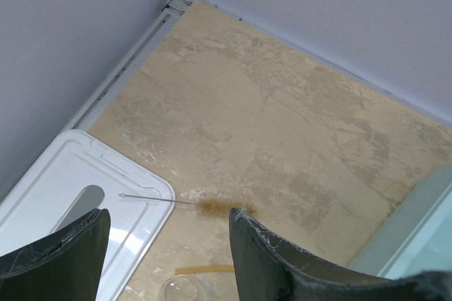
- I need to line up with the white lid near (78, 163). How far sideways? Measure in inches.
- left 6.0 in
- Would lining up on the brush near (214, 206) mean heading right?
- yes
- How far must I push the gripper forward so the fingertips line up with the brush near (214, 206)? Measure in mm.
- 173 mm
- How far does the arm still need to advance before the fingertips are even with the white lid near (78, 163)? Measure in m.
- 0.221 m
